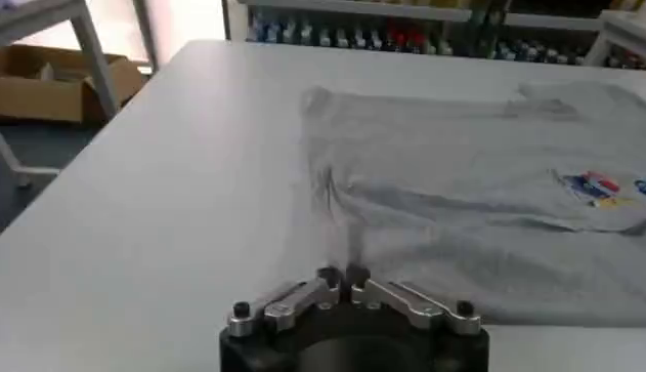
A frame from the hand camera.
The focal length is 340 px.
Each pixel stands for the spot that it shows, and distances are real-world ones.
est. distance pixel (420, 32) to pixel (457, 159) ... 4 ft.
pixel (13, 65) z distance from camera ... 6 ft.
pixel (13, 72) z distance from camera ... 6 ft.
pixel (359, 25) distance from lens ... 5 ft.
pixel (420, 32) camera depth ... 5 ft.
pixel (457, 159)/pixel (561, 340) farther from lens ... Pixel (457, 159).
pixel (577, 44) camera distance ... 5 ft.
